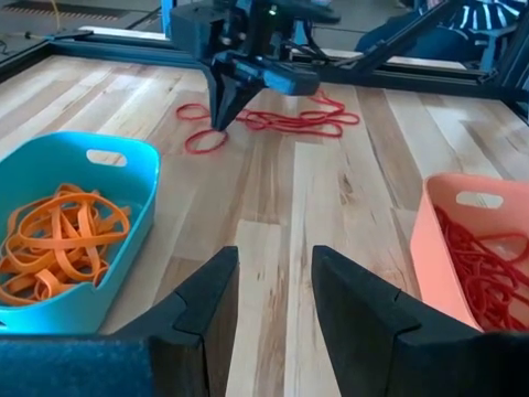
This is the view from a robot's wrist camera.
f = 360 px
Query: If the photo were rotated 360 degrees, which side would the orange basket at (x=510, y=207) end up on, right or left?
Result: right
Query: To drag the orange basket at (x=510, y=207) away from the centre of the photo, which way should it be pulled, left or right?
Result: right
